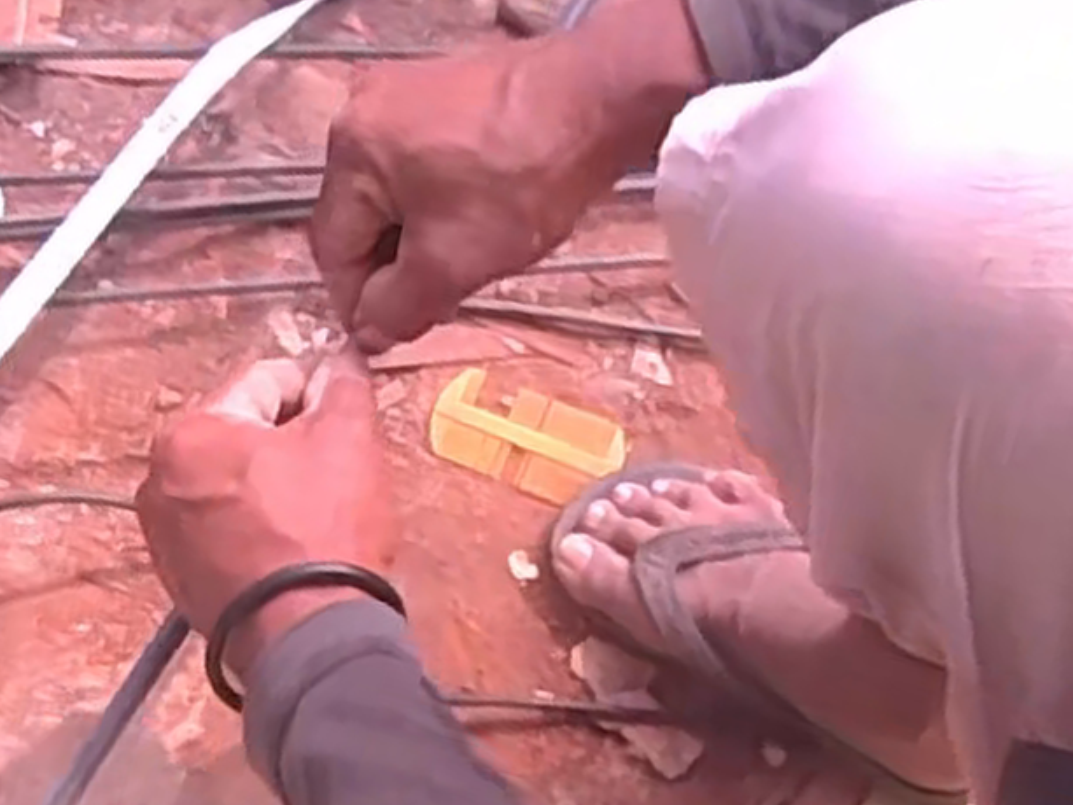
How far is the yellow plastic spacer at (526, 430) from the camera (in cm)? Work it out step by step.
Edge pixels: (434, 398), (620, 469)
Physical span ≈ 10.9 cm
Apparent span = √((620 − 434)² + (469 − 398)²) = 199 px
Focal length ≈ 1400 px
Distance from the camera = focal length × physical span / apparent span = 1400 × 10.9 / 199 = 76.7 cm
